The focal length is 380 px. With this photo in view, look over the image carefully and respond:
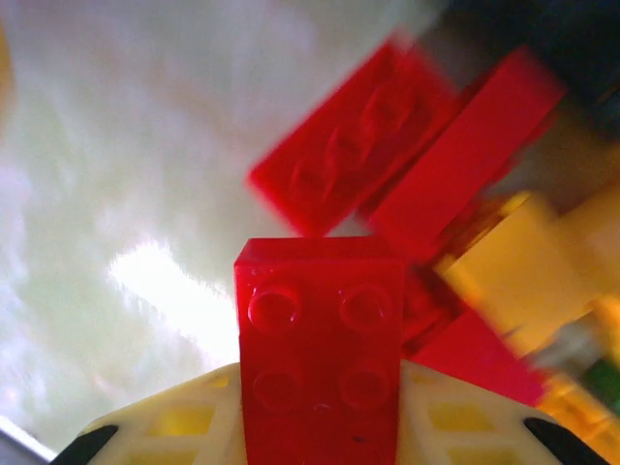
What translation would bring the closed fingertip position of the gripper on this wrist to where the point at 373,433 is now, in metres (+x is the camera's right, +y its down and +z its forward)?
(0.010, 0.002, -0.020)

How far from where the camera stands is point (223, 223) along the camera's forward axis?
0.469ft

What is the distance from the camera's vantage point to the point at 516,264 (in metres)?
0.11

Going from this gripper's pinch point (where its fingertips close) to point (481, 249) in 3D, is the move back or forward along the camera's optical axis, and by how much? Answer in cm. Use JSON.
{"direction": "forward", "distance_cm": 2.0}

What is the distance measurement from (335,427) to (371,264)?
34 mm

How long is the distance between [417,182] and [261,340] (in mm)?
66

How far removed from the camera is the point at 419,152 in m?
0.12

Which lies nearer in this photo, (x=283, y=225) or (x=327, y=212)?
(x=327, y=212)

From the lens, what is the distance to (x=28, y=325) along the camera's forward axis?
0.15 meters

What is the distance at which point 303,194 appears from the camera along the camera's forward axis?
0.398 feet

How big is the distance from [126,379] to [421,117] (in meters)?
0.15

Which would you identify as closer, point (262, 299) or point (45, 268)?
point (262, 299)

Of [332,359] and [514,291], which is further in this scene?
[514,291]

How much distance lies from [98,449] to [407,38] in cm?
14.6

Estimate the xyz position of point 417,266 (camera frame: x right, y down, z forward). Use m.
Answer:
(0.034, 0.011, 0.122)

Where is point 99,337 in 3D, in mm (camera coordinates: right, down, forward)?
(-84, 41, 148)

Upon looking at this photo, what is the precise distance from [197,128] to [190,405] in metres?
0.10

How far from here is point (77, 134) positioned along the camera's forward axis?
0.454 feet

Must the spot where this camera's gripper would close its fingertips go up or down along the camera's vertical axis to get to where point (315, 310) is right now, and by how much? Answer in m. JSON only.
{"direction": "up", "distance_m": 0.022}

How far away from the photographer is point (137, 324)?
14.7 centimetres

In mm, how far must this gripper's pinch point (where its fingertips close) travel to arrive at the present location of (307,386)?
21

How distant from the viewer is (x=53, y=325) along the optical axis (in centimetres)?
14.7

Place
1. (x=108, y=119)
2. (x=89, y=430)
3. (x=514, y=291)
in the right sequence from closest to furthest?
(x=89, y=430) → (x=514, y=291) → (x=108, y=119)

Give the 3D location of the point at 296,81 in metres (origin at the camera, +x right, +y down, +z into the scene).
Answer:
(-0.006, -0.055, 0.137)

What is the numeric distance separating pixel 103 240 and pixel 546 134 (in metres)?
0.17

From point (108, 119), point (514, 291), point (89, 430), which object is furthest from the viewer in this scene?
point (108, 119)

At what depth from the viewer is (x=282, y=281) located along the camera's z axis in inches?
2.70
